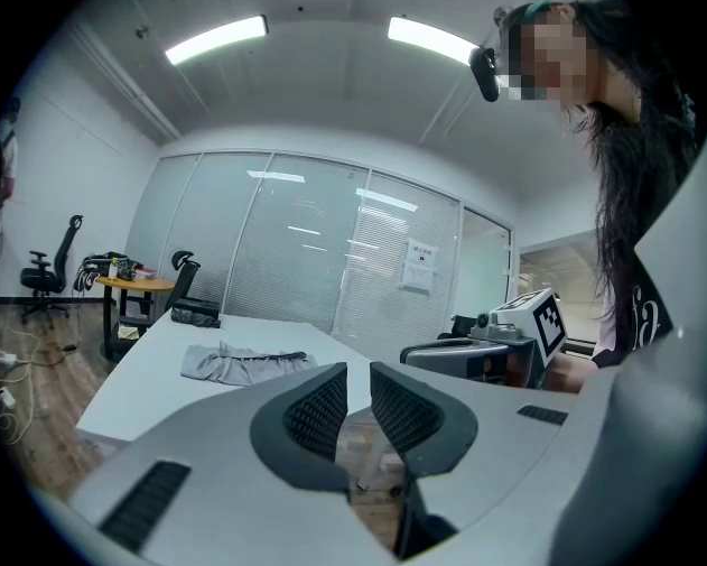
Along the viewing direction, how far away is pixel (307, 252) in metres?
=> ~1.50 m.
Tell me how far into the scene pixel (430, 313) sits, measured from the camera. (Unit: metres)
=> ~1.59 m.
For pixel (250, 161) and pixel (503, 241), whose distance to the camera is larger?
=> Pixel (503, 241).
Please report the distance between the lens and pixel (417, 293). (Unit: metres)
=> ~1.58 m.
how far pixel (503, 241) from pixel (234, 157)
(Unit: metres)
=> ~3.51 m.
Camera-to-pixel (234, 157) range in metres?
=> ~1.44 m.
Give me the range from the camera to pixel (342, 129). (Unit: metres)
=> ~1.58 m.
